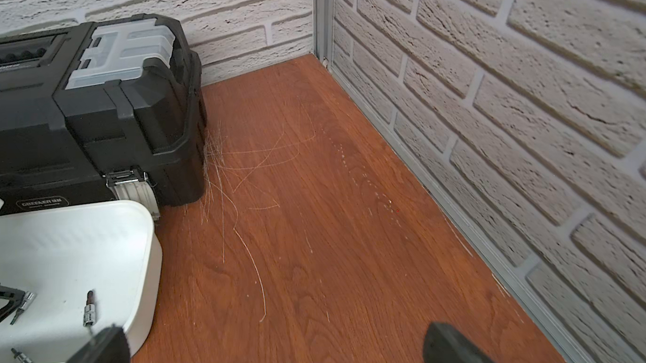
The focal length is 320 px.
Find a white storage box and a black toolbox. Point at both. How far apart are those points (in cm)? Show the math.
White storage box: pixel (69, 250), depth ≈ 40.0 cm
Black toolbox: pixel (66, 115), depth ≈ 31.7 cm
Difference across the image ≈ 15.6 cm
Depth difference = 40.0 − 31.7 = 8.3 cm
Straight-line distance = √(difference across the image² + depth difference²) = √(15.6² + 8.3²) = 17.7 cm
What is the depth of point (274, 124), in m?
0.528
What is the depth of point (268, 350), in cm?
32.0
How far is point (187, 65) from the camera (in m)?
0.427
